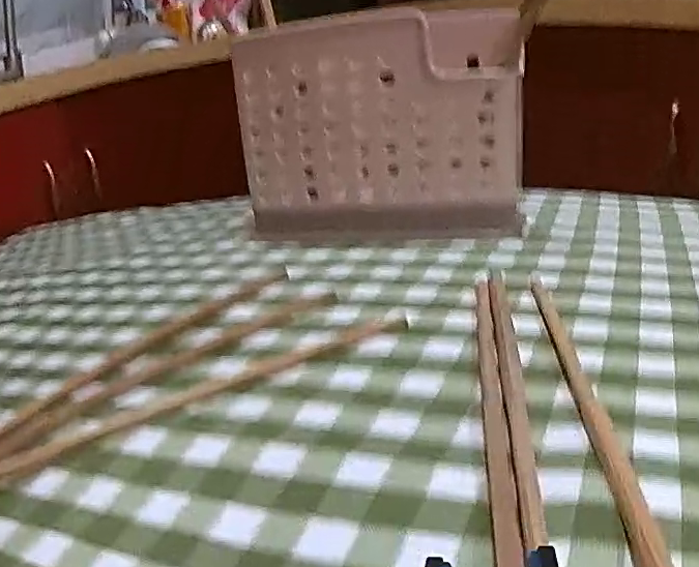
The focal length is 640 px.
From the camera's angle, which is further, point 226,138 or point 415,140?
point 226,138

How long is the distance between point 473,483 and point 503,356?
0.255ft

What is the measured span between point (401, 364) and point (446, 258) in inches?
5.15

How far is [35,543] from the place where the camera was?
0.177 m

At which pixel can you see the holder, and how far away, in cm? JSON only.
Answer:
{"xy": [378, 125], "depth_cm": 38.4}

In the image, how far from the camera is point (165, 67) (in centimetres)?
91.8

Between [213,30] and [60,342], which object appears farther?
[213,30]

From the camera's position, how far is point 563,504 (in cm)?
15.7

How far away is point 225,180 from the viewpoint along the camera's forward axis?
3.432 ft

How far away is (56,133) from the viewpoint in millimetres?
822

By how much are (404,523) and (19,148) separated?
2.708 ft

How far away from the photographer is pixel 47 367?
307mm

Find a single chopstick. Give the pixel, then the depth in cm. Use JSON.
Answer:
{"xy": [616, 477], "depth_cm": 15.7}

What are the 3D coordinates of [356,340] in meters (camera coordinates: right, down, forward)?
(0.003, 0.025, 0.277)

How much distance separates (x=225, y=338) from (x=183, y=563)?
0.478 feet

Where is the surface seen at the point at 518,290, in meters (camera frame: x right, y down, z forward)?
(0.084, 0.002, 0.310)

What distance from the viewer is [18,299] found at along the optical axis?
1.437 ft

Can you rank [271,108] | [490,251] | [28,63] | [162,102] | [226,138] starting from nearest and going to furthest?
1. [490,251]
2. [271,108]
3. [162,102]
4. [226,138]
5. [28,63]

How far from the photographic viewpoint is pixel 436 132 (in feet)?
1.230
